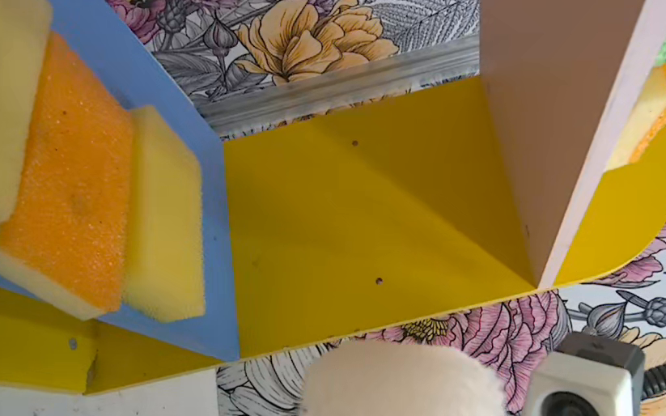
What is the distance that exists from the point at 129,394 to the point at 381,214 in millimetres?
307

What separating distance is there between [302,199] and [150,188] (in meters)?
0.197

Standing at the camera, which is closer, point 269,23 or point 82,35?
point 82,35

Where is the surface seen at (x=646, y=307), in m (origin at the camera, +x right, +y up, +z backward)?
(0.446, -0.133, -0.720)

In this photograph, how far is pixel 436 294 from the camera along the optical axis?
44.8 cm

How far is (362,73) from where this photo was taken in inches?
36.59

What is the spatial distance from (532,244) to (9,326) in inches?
15.64

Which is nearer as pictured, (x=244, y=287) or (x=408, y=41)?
(x=244, y=287)

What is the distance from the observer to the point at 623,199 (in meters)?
0.433

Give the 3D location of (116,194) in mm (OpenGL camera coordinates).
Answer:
(-112, 5, -307)

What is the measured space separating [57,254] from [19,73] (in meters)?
0.074

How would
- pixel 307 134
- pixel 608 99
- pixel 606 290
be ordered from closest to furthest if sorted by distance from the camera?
pixel 608 99, pixel 307 134, pixel 606 290

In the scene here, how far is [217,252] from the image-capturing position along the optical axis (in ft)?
1.551

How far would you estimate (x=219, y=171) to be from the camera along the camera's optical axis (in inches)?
20.54

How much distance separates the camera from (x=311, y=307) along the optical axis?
47.3 cm

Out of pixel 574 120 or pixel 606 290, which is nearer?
pixel 574 120

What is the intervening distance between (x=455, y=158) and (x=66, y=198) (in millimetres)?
320

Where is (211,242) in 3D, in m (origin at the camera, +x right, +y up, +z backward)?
(-0.098, -0.028, -0.469)

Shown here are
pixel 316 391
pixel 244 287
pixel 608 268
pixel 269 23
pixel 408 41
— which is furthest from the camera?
pixel 408 41

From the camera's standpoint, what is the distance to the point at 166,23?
792mm

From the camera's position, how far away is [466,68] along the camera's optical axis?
90.1cm

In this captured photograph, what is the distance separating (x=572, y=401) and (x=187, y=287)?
240 millimetres

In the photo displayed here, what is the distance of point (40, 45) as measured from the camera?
0.901 feet
